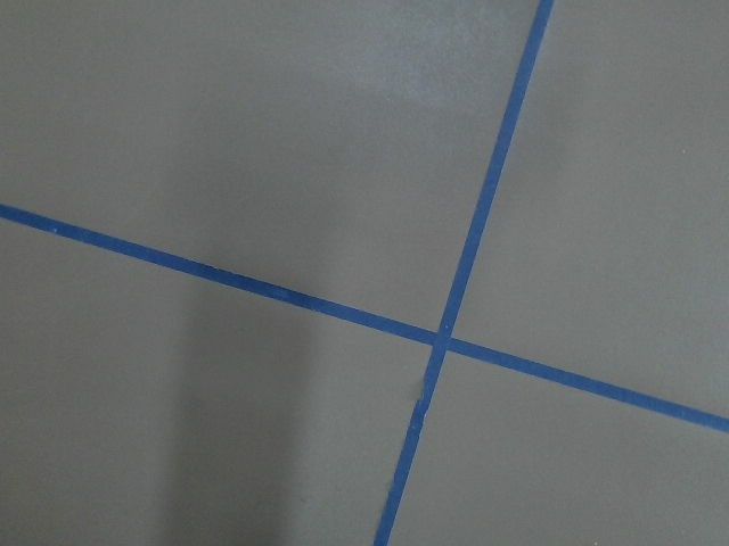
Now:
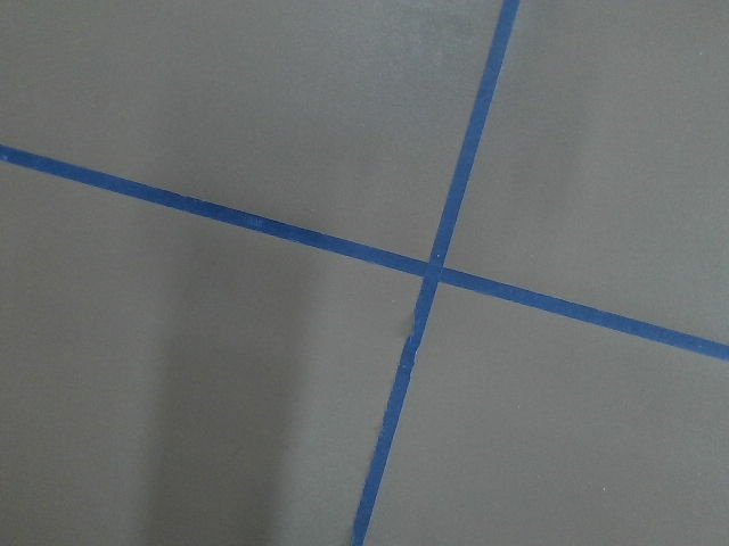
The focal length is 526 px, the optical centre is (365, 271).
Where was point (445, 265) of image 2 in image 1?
[453, 335]
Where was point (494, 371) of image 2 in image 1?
[496, 433]
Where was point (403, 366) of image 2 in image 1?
[413, 427]
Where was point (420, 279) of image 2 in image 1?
[430, 347]
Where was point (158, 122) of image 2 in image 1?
[195, 201]
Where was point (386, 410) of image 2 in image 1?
[396, 467]
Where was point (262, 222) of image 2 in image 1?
[287, 293]
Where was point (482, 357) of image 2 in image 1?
[485, 420]
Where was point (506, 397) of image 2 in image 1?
[506, 457]
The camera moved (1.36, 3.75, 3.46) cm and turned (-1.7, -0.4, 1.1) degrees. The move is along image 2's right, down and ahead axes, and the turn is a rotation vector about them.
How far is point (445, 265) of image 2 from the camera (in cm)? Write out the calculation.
Same point in image 1: (453, 335)
Lens distortion: small
With the camera's turn undone = (453, 335) rotated by (1.7, 0.4, -1.1) degrees = (458, 318)
Disparity in y = 318 - 265 = 53 px
Pixels from centre = 318 - 271 = 47 px
Depth = (focal length × move down - pixels from centre × move ahead) / disparity = (526 × 3.75 - 47 × 3.46) / 53 = (1972.5 - 162.62) / 53 = 1809.88 / 53 = 34.1 cm
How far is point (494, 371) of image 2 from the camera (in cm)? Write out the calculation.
Same point in image 1: (496, 433)
Lens distortion: small
With the camera's turn undone = (496, 433) rotated by (1.7, 0.4, -1.1) degrees = (502, 414)
Disparity in y = 414 - 371 = 43 px
Pixels from centre = 414 - 271 = 143 px
Depth = (focal length × move down - pixels from centre × move ahead) / disparity = (526 × 3.75 - 143 × 3.46) / 43 = (1972.5 - 494.78) / 43 = 1477.72 / 43 = 34.4 cm
